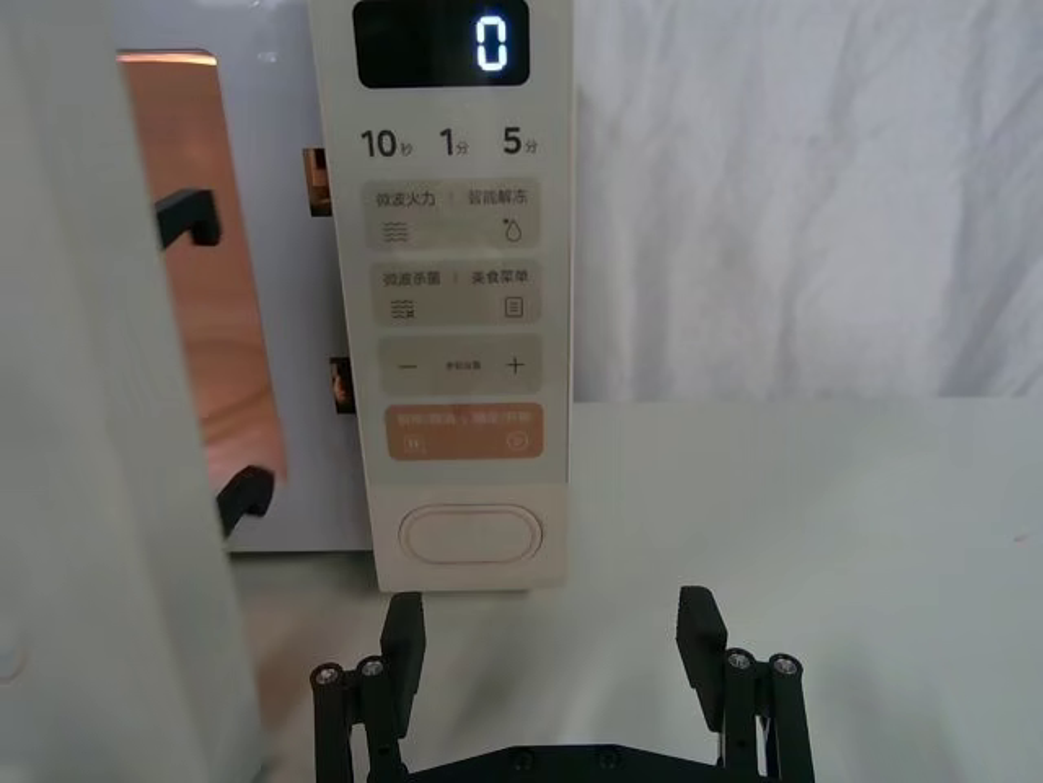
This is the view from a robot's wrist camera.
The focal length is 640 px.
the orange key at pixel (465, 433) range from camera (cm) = 24.4
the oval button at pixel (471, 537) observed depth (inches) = 10.3
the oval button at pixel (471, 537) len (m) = 0.058
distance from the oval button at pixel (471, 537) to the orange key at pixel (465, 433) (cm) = 4.7
